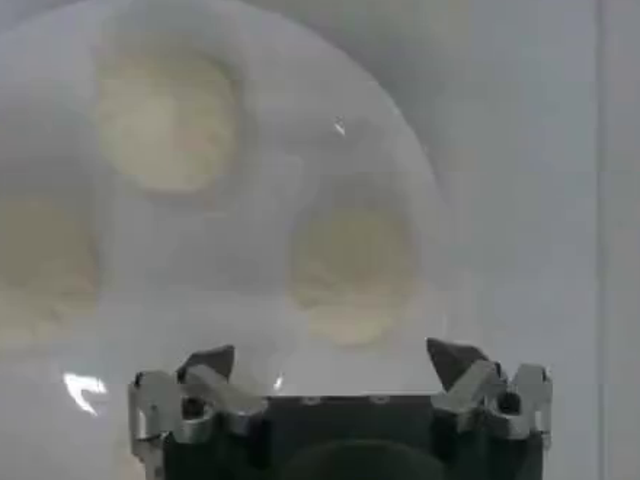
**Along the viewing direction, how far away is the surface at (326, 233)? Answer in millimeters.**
300 millimeters

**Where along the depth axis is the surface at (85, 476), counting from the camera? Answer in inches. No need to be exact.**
10 inches

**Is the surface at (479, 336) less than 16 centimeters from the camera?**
no

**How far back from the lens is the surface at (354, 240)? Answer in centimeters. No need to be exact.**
30 centimeters

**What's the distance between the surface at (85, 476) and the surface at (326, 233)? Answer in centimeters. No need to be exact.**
20 centimeters

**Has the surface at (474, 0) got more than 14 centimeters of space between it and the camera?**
yes

